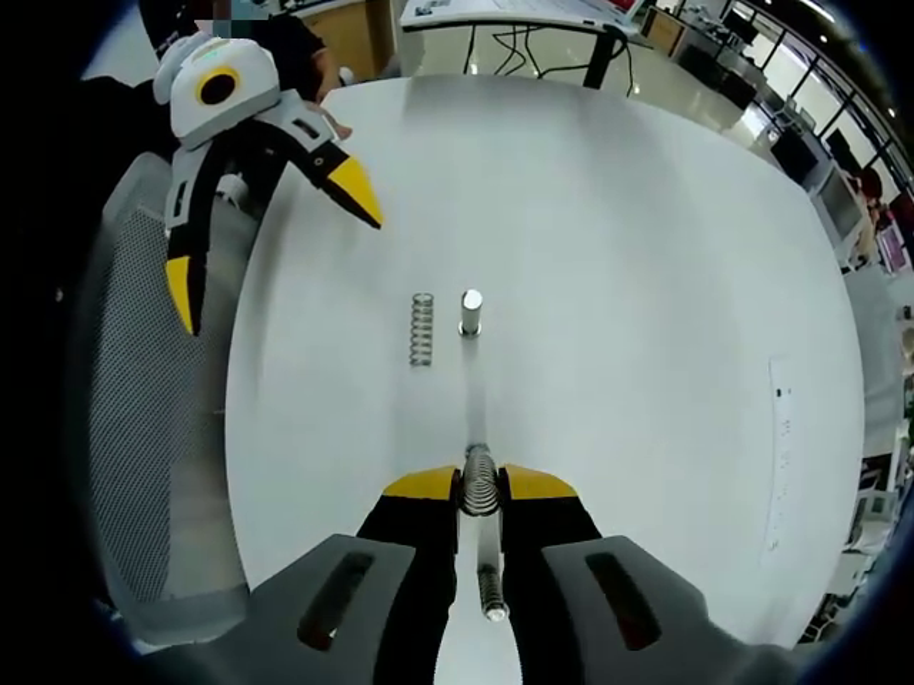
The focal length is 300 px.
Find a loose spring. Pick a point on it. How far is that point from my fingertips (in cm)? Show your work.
Where the fingertips would meet: pixel (478, 474), depth ≈ 12.5 cm
Loose spring: pixel (423, 330), depth ≈ 22.4 cm
Forward = object depth − fingertip depth = 22.4 − 12.5 = 9.9 cm
Right of the fingertips ≈ -3.8 cm
Down from the fingertips ≈ -6.6 cm
Distance = √(forward² + right² + down²) = √(9.9² + (-3.8)² + (-6.6)²) = 12.5 cm
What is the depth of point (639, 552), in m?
0.05
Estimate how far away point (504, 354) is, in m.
0.22
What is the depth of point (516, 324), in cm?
22.7
